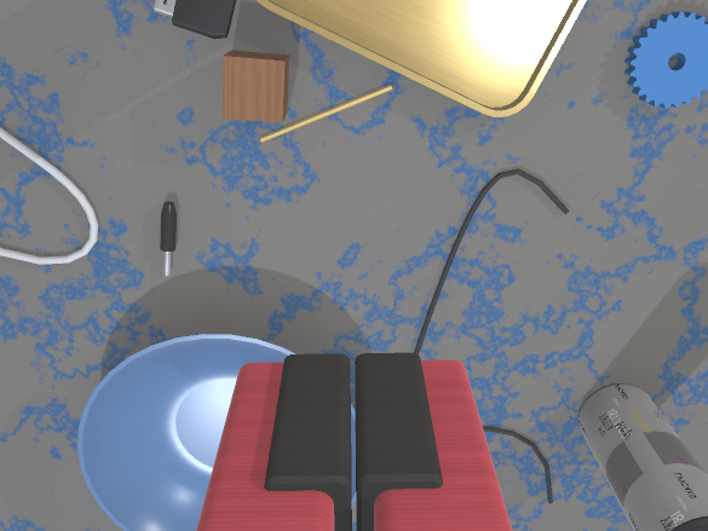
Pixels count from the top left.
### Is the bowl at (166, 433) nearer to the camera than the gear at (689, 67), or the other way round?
The gear

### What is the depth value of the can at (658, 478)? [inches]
Approximately 14.8 inches

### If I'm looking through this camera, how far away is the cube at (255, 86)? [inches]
Approximately 13.8 inches

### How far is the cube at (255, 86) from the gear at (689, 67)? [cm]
Approximately 24.2 centimeters

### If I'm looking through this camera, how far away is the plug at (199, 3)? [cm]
Approximately 35.4 centimeters

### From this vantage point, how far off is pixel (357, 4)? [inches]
Approximately 14.2 inches

